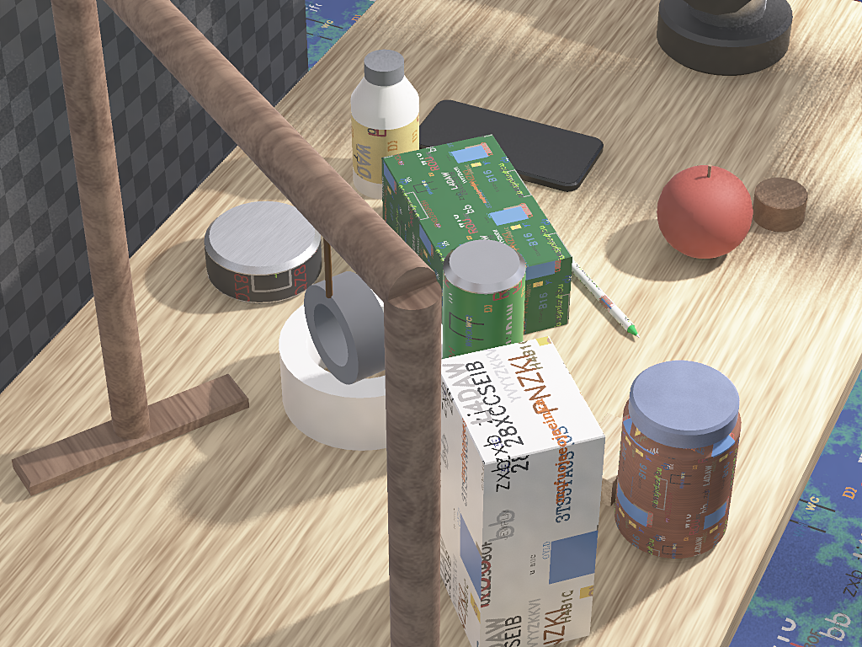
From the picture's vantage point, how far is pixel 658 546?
1235 millimetres

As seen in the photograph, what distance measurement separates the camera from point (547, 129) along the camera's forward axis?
5.206ft

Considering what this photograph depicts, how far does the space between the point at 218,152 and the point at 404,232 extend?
56.3 centimetres

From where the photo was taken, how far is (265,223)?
145.0cm

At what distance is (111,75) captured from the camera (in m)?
1.740

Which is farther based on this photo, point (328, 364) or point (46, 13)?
point (46, 13)

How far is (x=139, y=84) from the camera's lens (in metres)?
1.789

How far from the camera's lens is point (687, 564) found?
1245mm

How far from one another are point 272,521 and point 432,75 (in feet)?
1.717

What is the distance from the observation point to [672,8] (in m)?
1.674

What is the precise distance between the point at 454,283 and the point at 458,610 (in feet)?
0.671

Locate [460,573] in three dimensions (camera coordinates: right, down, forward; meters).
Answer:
(0.017, 0.149, 1.183)

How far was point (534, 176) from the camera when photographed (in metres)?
1.541

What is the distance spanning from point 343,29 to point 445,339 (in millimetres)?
1669

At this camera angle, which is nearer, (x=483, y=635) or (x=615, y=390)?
(x=483, y=635)

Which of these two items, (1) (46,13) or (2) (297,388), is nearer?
(2) (297,388)

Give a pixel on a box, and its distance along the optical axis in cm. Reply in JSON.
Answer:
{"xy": [518, 495], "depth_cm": 109.9}

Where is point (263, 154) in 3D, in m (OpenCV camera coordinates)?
(-0.077, -0.077, 0.904)
